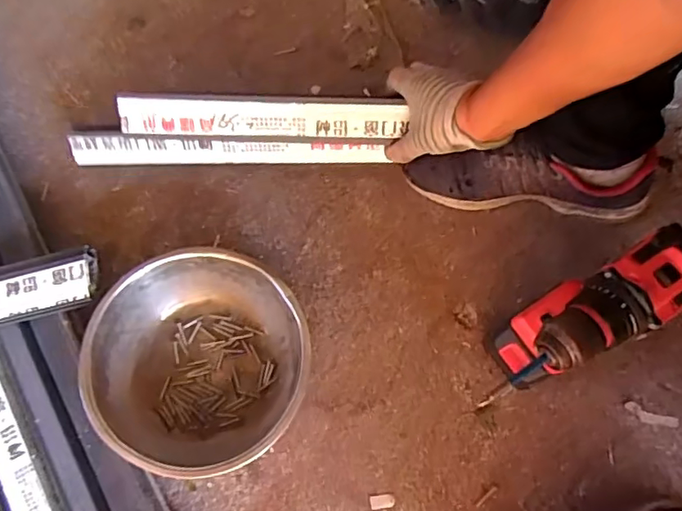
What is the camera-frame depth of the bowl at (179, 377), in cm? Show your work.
Opposite edges: (77, 367), (311, 365)
Real span across the view ≈ 25.8 cm
Apparent span = √((311 - 77)² + (367 - 365)²) = 234 px
Focal length ≈ 550 px
Depth = focal length × real span / apparent span = 550 × 25.8 / 234 = 60.6 cm
